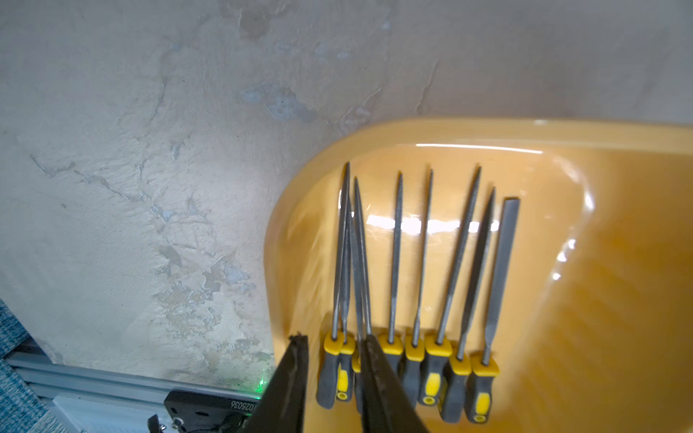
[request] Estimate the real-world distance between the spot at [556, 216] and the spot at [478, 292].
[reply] approximately 58 mm
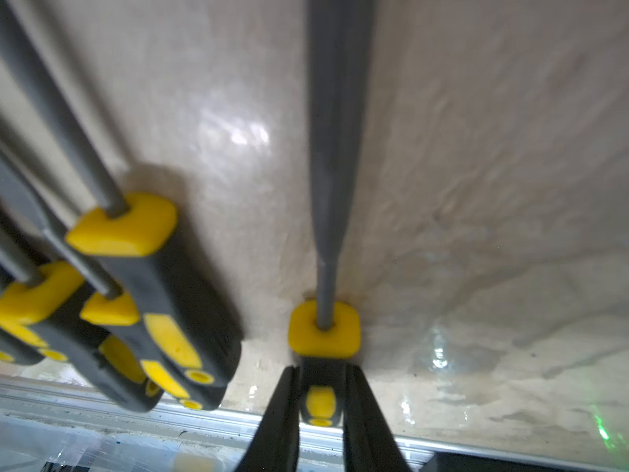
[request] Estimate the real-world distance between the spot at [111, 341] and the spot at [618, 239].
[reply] approximately 121 mm
